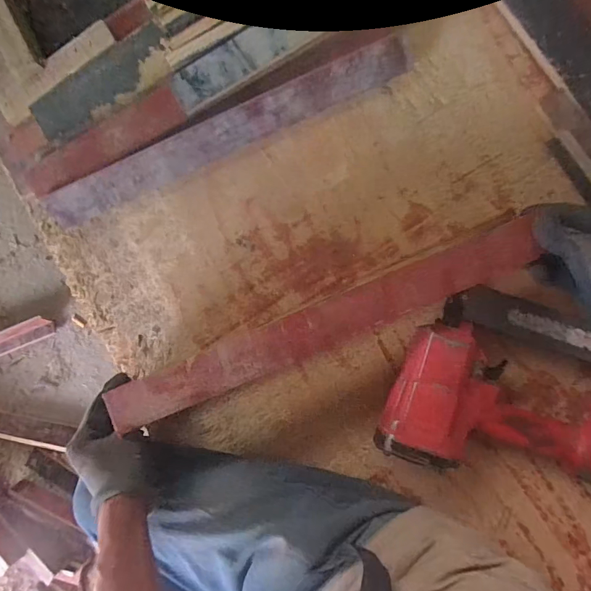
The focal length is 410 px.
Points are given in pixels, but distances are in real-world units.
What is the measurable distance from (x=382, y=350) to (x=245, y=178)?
0.29m

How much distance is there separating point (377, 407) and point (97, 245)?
0.44 m

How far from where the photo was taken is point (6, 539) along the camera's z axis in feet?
4.06

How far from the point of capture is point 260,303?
21.49 inches

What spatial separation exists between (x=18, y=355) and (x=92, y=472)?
1085 mm

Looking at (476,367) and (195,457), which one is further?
(195,457)

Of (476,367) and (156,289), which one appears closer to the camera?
(476,367)

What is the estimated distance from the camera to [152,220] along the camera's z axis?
1.887ft

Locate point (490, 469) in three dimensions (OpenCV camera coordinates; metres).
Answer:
(0.242, 0.216, 0.509)

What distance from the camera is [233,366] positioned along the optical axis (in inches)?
17.09

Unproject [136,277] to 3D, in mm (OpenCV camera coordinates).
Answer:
(-221, -24, 570)

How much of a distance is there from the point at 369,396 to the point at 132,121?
18.82 inches

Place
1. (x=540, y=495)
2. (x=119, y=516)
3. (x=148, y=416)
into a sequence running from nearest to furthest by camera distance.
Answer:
(x=119, y=516) → (x=148, y=416) → (x=540, y=495)

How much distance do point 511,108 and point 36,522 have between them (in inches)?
63.97

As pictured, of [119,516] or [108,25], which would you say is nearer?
[119,516]

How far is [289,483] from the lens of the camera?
1.520 feet

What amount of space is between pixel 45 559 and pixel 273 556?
50.49 inches

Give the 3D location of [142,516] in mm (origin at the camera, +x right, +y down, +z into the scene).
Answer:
(-149, 215, 399)

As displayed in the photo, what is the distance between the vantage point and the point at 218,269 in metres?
0.56

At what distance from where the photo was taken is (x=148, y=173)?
1.812 ft

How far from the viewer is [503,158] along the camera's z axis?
53.3 centimetres

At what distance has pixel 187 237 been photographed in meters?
0.57

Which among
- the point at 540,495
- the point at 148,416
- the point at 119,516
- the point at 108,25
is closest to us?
the point at 119,516
